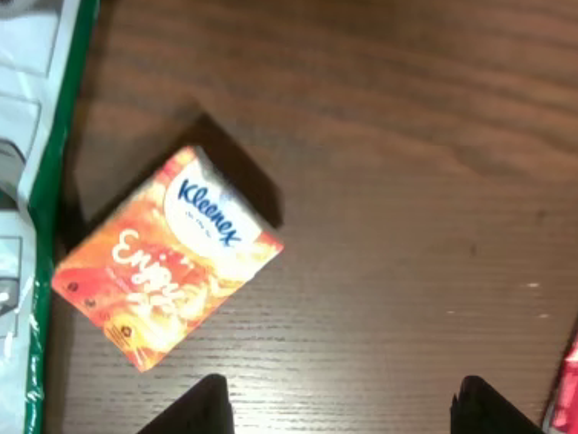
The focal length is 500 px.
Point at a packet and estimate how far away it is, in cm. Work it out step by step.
Location: (186, 243)
Opposite edges: (98, 326), (236, 193)
Apparent size = √((236 − 98)² + (326 − 193)²) = 192 px
Real size ≈ 7.1 cm
Depth = focal length × real size / apparent size = 500 × 7.1 / 192 = 18.5 cm
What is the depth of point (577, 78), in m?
0.232
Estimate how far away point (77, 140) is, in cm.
19.6
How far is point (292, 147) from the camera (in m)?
0.212
